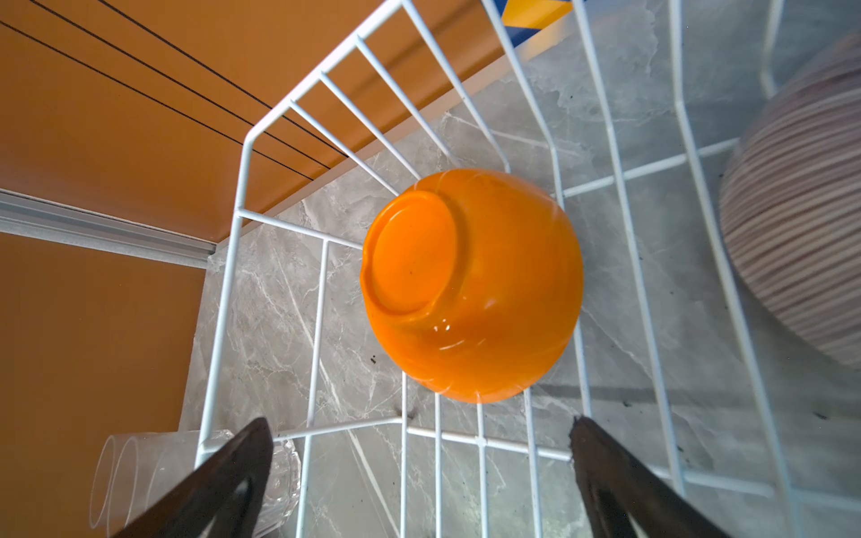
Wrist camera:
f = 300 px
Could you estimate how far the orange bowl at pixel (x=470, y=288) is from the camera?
Roughly 11.5 centimetres.
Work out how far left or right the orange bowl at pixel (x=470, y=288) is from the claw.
From here, 2.0 centimetres right.
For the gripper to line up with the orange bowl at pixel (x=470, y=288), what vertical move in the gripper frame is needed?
Approximately 2.7 centimetres up.
